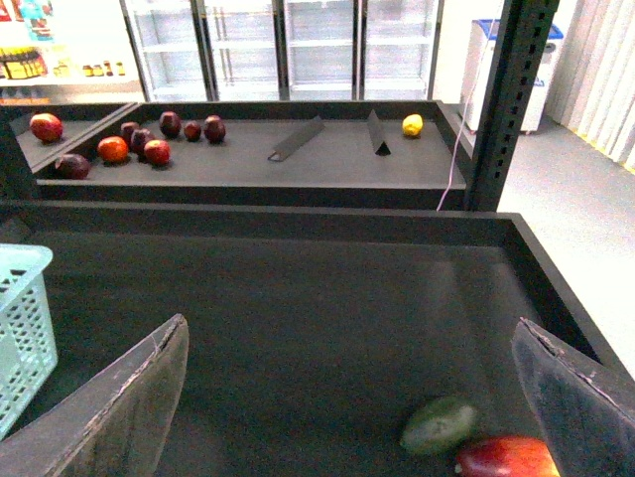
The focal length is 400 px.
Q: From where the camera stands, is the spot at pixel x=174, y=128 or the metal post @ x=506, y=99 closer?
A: metal post @ x=506, y=99
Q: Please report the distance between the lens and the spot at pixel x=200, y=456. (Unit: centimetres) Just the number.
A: 48
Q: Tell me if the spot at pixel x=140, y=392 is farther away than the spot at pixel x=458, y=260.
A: No
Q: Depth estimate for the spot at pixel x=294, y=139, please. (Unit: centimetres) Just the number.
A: 132
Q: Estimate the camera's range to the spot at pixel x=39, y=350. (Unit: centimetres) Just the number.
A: 54
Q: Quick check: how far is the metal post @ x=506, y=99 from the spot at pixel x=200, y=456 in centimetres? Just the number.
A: 74
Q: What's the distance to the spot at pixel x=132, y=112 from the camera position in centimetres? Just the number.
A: 148
